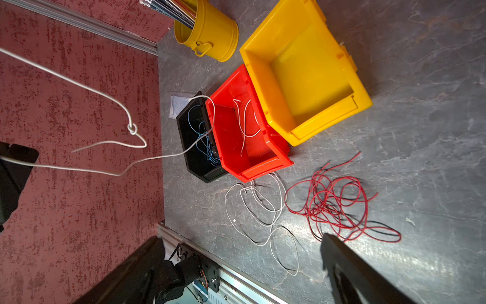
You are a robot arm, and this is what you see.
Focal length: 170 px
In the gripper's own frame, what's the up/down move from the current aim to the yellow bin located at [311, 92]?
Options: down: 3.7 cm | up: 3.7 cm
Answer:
up: 3.7 cm
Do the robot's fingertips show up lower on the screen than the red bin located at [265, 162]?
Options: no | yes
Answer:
yes
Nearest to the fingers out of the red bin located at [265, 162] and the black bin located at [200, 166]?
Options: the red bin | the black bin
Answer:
the red bin
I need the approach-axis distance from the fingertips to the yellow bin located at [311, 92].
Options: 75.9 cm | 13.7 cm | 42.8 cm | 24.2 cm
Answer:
24.2 cm
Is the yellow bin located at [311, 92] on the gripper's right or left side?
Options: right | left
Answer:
right
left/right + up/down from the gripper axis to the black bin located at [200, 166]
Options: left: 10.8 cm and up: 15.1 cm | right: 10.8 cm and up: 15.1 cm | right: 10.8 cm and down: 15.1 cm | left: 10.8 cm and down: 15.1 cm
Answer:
left: 10.8 cm and down: 15.1 cm
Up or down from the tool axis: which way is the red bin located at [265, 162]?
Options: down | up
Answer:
down
